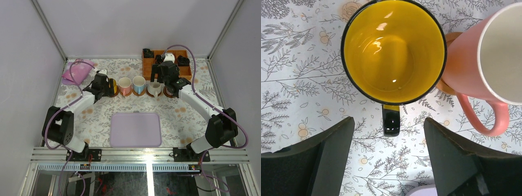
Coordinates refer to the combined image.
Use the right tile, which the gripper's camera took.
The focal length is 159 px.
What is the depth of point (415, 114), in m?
0.23
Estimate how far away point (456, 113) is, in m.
0.24
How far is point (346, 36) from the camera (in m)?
0.12
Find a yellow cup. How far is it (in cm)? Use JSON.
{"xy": [393, 49], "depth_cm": 20.6}
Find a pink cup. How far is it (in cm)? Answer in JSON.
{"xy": [489, 56], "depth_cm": 19.4}
